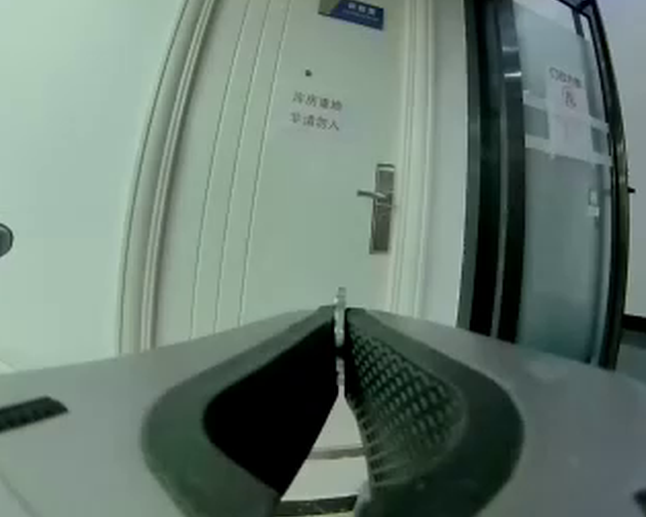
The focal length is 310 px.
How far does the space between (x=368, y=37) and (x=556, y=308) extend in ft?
4.557

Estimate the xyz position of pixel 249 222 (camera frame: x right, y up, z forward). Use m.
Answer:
(-0.253, 0.116, 1.054)

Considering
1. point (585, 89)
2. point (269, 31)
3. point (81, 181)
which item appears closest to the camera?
point (81, 181)

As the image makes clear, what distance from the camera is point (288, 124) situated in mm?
1033

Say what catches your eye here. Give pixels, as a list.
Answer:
- key [339, 304]

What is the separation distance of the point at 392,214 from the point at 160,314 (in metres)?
0.896

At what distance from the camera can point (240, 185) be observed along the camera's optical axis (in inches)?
40.56

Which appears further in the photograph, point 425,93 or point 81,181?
point 425,93

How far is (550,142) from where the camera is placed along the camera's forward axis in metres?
1.038

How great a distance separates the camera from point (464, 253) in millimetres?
1197

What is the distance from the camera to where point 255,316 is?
3.612 feet

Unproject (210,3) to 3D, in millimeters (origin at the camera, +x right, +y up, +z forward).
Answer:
(-458, 933, 879)

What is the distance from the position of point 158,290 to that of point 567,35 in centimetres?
214.6

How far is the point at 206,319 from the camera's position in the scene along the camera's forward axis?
1067 millimetres

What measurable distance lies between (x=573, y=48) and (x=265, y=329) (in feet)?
6.165

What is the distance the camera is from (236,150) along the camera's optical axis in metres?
1.010

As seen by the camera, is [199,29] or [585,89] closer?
[199,29]

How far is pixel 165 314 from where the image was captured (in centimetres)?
103.7
